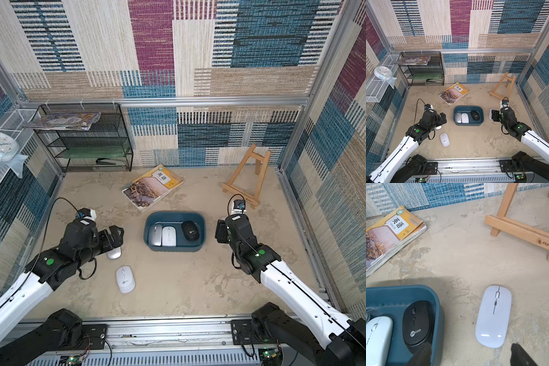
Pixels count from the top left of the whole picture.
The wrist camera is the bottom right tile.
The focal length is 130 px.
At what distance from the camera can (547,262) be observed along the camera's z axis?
0.28 metres

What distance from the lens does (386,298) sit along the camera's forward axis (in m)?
0.31

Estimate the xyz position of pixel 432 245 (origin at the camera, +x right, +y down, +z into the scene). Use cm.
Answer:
(-7.2, -8.1, 40.4)

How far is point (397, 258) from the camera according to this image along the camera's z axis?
1.356 ft

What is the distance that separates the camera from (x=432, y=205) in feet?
1.73

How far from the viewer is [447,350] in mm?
255

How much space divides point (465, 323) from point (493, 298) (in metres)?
0.08

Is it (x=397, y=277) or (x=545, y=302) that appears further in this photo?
(x=397, y=277)

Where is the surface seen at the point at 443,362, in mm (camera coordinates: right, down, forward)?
(-25, 153, 247)

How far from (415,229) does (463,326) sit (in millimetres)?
306

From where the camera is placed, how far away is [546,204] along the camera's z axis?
37.1 centimetres

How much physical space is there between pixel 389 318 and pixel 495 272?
259 millimetres

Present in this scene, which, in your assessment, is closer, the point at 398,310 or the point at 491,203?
the point at 398,310

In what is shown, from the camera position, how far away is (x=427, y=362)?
0.09m

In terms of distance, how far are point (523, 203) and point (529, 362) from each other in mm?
446

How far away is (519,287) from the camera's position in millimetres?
275

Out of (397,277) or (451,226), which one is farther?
(451,226)
